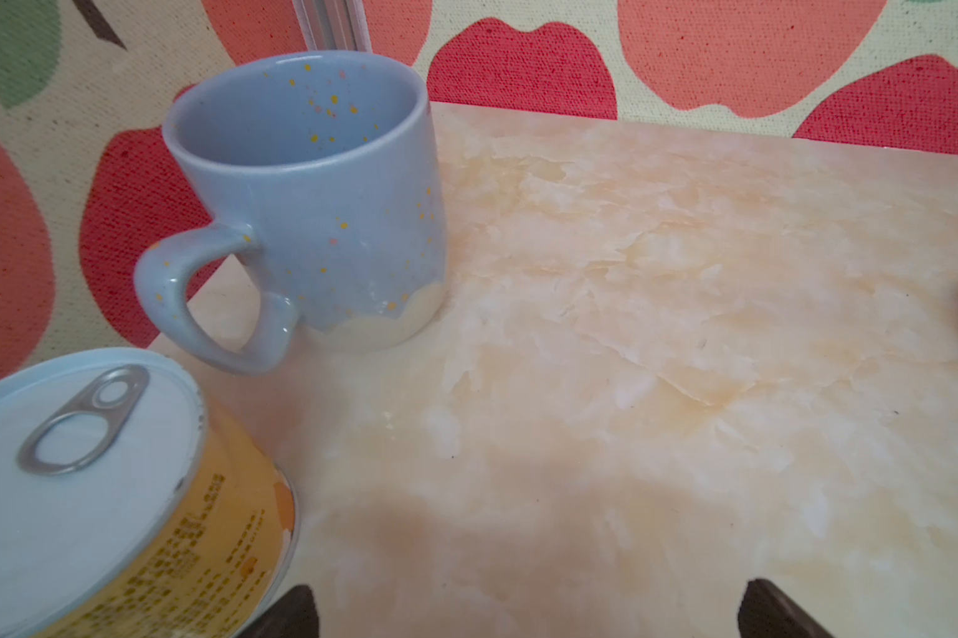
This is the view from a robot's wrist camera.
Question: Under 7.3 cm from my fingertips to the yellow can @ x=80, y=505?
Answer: no

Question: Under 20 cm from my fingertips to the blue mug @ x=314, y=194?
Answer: yes

